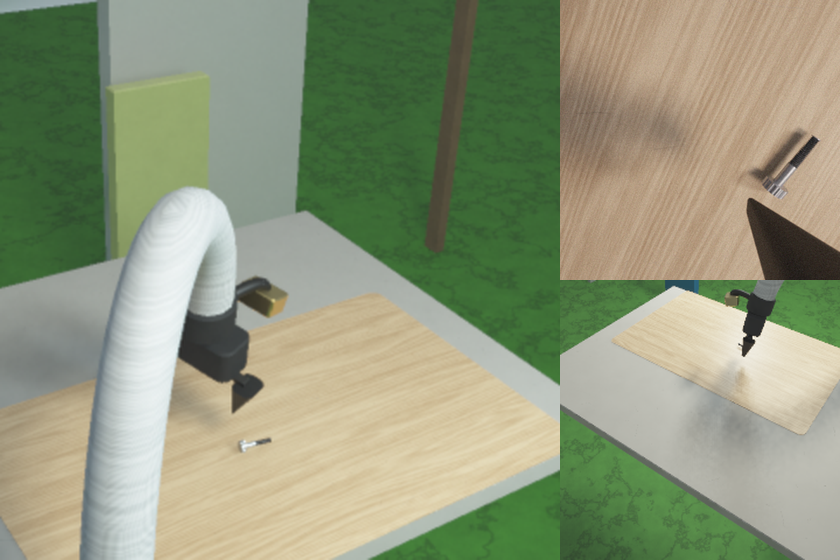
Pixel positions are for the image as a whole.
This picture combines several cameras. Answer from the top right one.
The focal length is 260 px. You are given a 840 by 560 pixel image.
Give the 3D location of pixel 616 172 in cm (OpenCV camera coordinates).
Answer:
(-5.5, 2.1, 16.9)

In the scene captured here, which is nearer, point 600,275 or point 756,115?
point 756,115

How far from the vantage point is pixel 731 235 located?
0.549 ft

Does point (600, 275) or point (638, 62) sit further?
point (600, 275)

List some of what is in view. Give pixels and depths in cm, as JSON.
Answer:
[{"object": "bolt", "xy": [788, 170], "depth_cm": 14.4}]

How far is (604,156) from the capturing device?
16.8 centimetres

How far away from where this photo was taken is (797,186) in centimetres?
15.5

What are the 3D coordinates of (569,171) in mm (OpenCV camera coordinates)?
(-89, 21, 174)

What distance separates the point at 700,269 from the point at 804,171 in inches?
3.66

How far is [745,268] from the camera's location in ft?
0.560

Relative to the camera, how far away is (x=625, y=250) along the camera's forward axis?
0.181m

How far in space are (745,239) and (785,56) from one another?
110 millimetres

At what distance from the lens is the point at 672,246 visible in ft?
0.574

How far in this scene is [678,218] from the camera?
0.557 ft

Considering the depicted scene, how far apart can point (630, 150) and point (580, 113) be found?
0.040m

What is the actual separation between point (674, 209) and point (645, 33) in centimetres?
10.8

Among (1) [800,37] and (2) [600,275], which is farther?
(2) [600,275]

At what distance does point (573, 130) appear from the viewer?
0.167 metres
